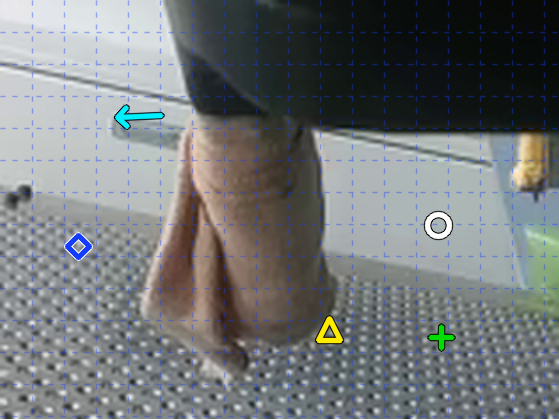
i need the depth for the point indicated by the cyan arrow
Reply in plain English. The estimated depth of the point indicated by the cyan arrow from the camera is 130.4 centimetres.
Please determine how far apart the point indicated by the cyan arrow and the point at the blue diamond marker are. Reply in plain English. The estimated distance from the point at the blue diamond marker to the point indicated by the cyan arrow is 57.7 centimetres.
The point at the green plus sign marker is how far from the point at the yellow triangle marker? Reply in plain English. The direct distance between the point at the yellow triangle marker and the point at the green plus sign marker works out to 7.9 centimetres.
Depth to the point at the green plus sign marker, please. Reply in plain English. The point at the green plus sign marker lies at roughly 69.0 centimetres from the camera.
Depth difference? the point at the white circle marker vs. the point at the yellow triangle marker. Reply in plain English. The range offset of the point at the white circle marker beyond the point at the yellow triangle marker is 59.7 centimetres.
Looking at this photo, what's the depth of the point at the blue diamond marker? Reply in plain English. The scene depth at the point at the blue diamond marker is 74.5 centimetres.
